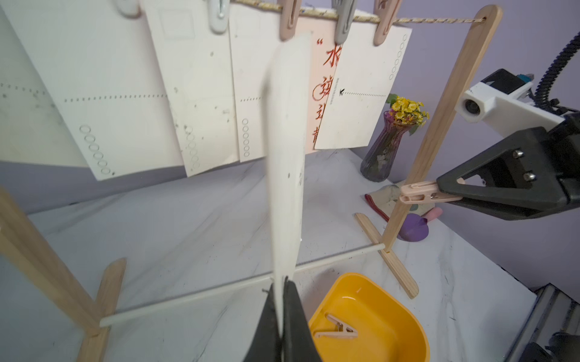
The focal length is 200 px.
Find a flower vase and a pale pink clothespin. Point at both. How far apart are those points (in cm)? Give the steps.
Flower vase: pixel (377, 162), depth ≈ 70.1 cm
Pale pink clothespin: pixel (421, 192), depth ≈ 21.6 cm
Offset across the image ≈ 18.5 cm
Depth offset = 70.1 - 21.6 = 48.5 cm
Total distance = √(offset across the image² + depth offset²) = √(18.5² + 48.5²) = 51.9 cm
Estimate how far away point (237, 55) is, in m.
0.174
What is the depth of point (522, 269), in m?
0.546
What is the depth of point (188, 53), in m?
0.157
